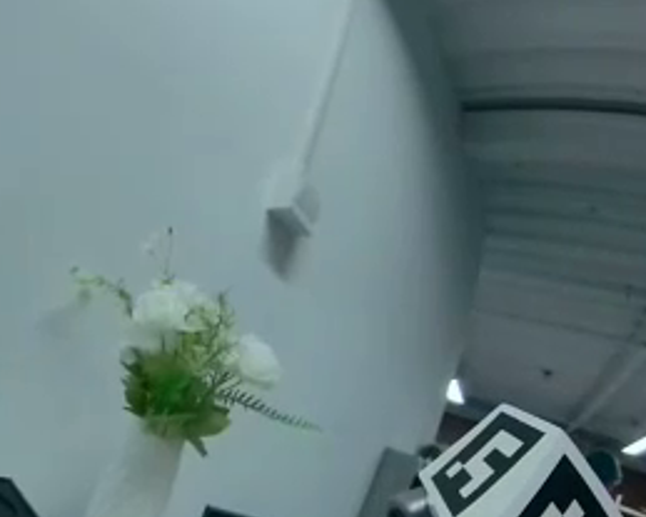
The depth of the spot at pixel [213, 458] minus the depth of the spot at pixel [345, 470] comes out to -20 inches.
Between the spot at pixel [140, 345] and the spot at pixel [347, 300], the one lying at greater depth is the spot at pixel [347, 300].
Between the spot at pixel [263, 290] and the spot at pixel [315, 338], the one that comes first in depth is the spot at pixel [263, 290].
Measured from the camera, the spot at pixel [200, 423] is 12 inches away.
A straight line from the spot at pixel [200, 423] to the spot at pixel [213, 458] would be 12 inches long.
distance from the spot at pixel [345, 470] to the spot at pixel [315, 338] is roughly 21 inches
